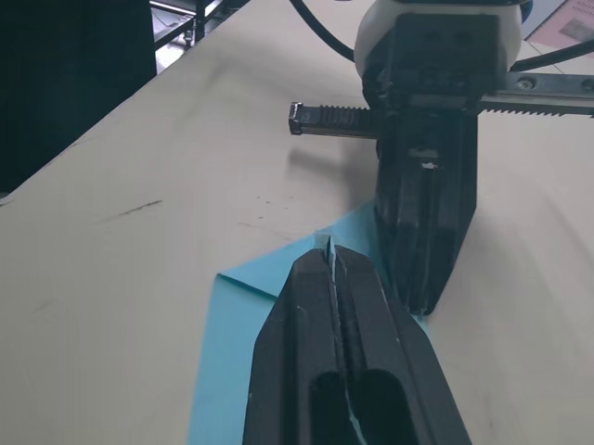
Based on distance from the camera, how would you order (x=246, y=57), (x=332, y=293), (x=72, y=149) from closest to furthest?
1. (x=332, y=293)
2. (x=72, y=149)
3. (x=246, y=57)

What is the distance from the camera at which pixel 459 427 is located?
0.055m

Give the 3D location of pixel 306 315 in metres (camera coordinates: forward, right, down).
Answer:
(0.067, 0.002, 0.018)

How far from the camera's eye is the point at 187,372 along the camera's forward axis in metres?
0.100

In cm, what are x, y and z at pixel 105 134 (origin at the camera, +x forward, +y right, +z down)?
(15.9, -8.5, -3.8)

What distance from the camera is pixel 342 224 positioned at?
153 millimetres

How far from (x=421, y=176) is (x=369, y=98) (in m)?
0.048

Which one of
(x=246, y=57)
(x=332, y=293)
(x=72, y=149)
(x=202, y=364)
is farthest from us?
(x=246, y=57)

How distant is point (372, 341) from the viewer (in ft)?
0.204

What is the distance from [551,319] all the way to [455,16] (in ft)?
0.395

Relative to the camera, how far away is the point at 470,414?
11.1 cm

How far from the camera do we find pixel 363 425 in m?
0.062

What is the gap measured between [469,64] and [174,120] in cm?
13.1

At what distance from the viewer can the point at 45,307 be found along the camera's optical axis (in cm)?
10.4

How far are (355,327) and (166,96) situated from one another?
0.170m

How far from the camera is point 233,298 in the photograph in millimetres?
118

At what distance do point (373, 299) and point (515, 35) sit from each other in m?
0.110

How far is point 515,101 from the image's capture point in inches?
5.03

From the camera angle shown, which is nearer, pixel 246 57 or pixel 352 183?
pixel 352 183

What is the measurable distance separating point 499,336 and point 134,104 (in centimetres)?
19.1

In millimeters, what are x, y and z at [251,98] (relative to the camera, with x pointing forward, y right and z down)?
(207, -27, -69)

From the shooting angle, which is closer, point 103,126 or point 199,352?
point 199,352

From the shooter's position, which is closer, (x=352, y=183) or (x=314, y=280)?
(x=314, y=280)
